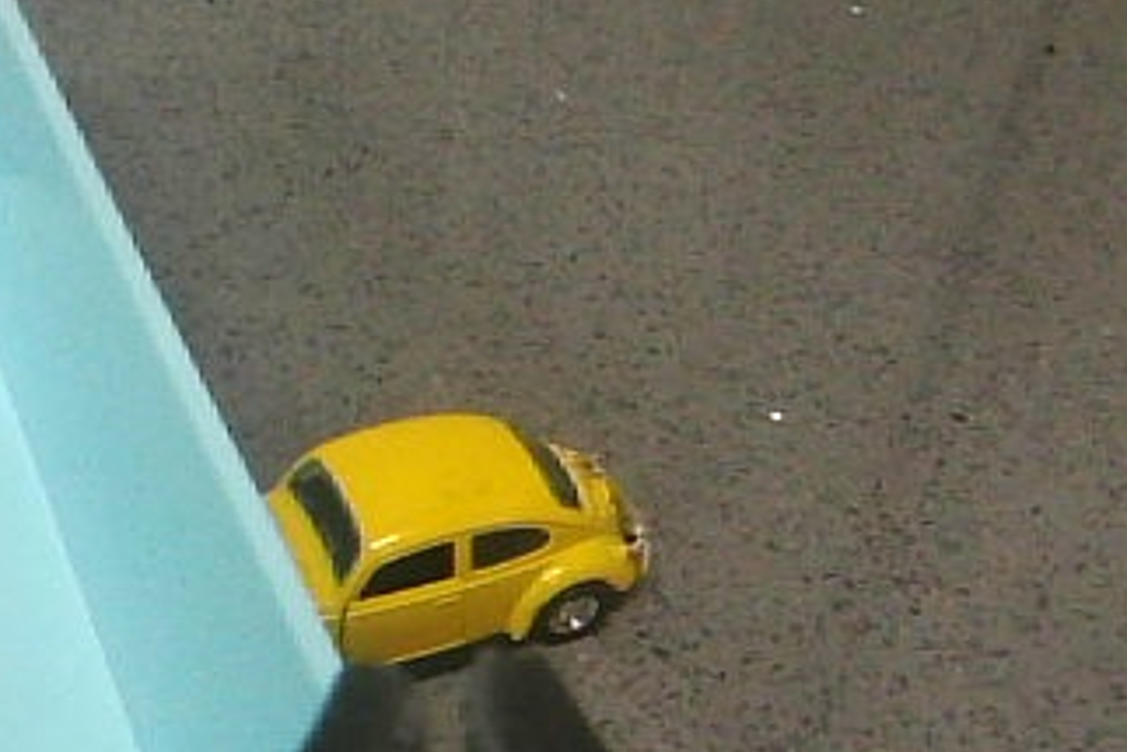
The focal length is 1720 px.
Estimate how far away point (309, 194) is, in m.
0.50
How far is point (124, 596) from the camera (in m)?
0.33
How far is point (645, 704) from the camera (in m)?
0.36
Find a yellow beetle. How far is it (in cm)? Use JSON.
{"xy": [442, 533], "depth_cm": 34.2}
